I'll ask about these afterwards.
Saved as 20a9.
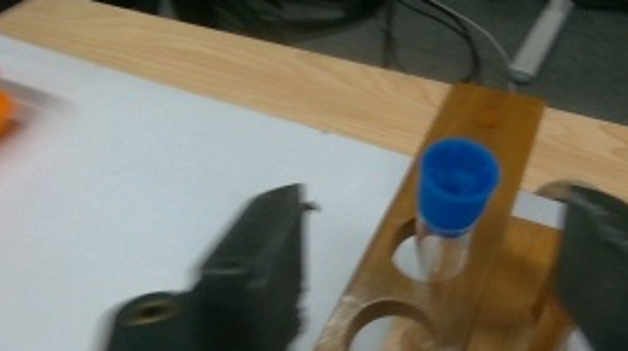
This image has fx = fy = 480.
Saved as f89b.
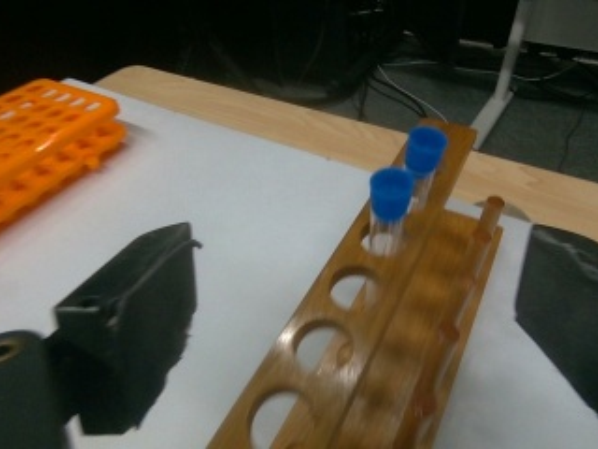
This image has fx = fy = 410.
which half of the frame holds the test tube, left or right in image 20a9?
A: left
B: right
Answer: B
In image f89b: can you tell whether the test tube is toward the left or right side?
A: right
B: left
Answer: A
